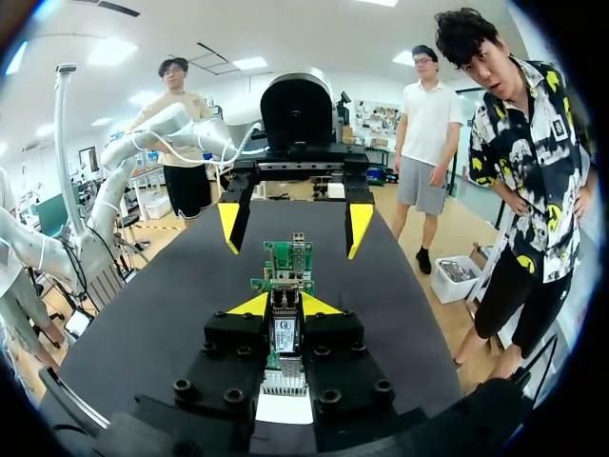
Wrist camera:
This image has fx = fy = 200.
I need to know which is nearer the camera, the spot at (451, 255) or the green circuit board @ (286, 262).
the green circuit board @ (286, 262)
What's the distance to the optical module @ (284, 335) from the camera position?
~10.6 centimeters
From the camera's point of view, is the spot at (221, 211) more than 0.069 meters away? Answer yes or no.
yes
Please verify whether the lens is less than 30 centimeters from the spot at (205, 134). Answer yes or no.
no
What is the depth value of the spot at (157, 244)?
~200.7 centimeters
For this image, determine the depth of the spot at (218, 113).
~364.3 centimeters
